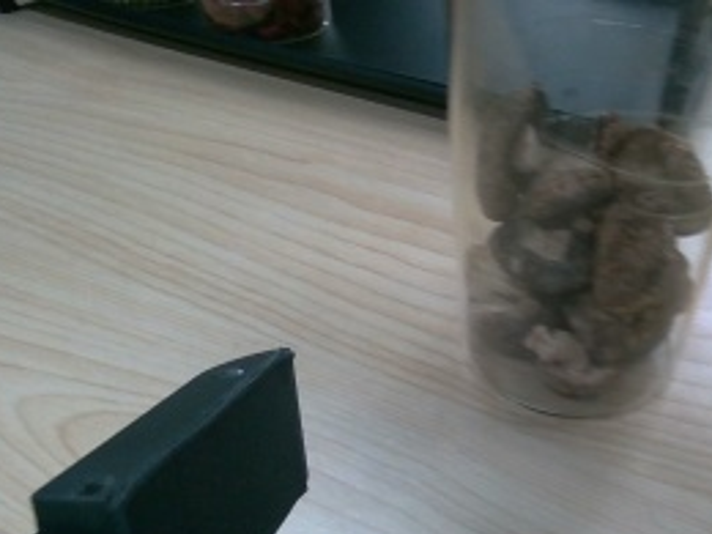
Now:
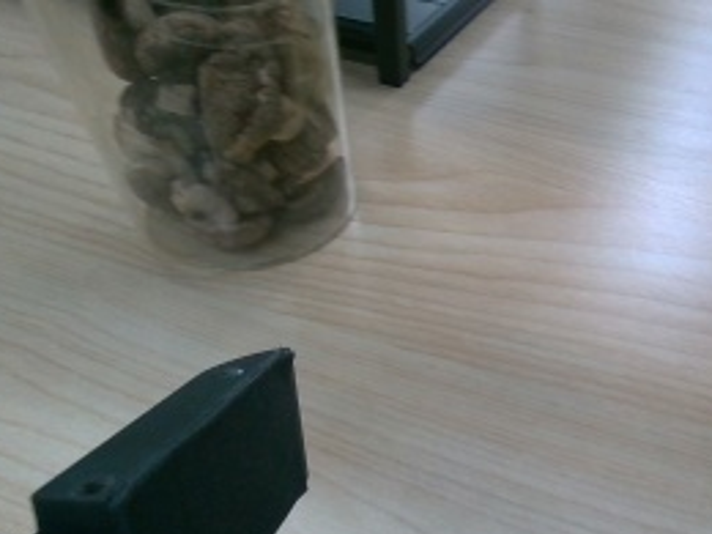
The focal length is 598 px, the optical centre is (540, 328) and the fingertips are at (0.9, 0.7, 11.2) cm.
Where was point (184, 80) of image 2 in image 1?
[564, 226]
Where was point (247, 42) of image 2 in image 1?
[657, 195]
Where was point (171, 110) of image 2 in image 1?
[549, 257]
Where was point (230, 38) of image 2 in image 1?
[638, 191]
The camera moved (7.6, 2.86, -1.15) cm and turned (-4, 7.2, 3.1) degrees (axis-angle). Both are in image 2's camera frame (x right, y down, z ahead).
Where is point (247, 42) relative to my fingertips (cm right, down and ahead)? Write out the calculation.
Same point in image 1: (657, 195)
Lens distortion: small
Corrected for the turn = (657, 195) rotated by (4, -7.2, -3.1) degrees = (573, 149)
Parallax in x = 573 - 247 = 326 px
Pixels from centre = 573 - 540 = 33 px
Depth = (focal length × move right - pixels from centre × move ahead) / parallax = (598 × 7.6 - 33 × (-1.15)) / 326 = (4544.8 - (-37.95)) / 326 = 4582.75 / 326 = 14.1 cm
Right of the camera = (x - centre x) × depth / focal length = (247 - 540) × 14.1 / 598 = -6.9 cm
Down from the camera = (y - centre y) × depth / focal length = (42 - 328) × 14.1 / 598 = -6.7 cm
From the fingertips = (right, down, depth) - fingertips = (-6.9, -6.7, 14.1) - (0.9, 0.7, 11.2) = (-7.8, -7.4, 2.9) cm
Between the fingers? no
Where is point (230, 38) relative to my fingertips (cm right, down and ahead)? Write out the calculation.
Same point in image 1: (638, 191)
Lens distortion: small
Corrected for the turn = (638, 191) rotated by (4, -7.2, -3.1) degrees = (554, 145)
Parallax in x = 554 - 230 = 324 px
Pixels from centre = 554 - 540 = 14 px
Depth = (focal length × move right - pixels from centre × move ahead) / parallax = (598 × 7.6 - 14 × (-1.15)) / 324 = (4544.8 - (-16.1)) / 324 = 4560.9 / 324 = 14.1 cm
Right of the camera = (x - centre x) × depth / focal length = (230 - 540) × 14.1 / 598 = -7.3 cm
Down from the camera = (y - centre y) × depth / focal length = (38 - 328) × 14.1 / 598 = -6.8 cm
From the fingertips = (right, down, depth) - fingertips = (-7.3, -6.8, 14.1) - (0.9, 0.7, 11.2) = (-8.2, -7.5, 2.9) cm
Between the fingers? no
